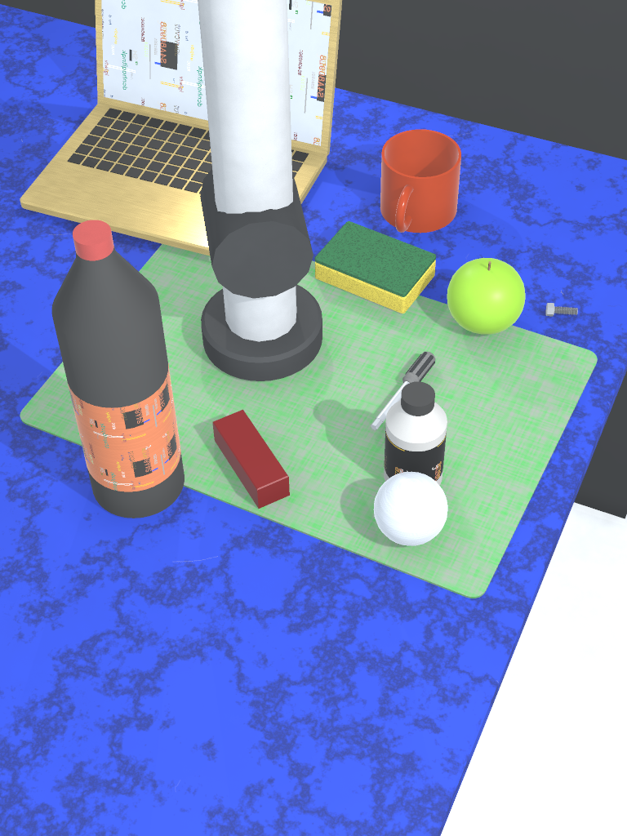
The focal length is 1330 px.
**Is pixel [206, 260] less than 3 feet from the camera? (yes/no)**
no

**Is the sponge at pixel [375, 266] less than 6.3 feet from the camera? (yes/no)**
yes

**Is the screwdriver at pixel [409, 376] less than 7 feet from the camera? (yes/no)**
yes

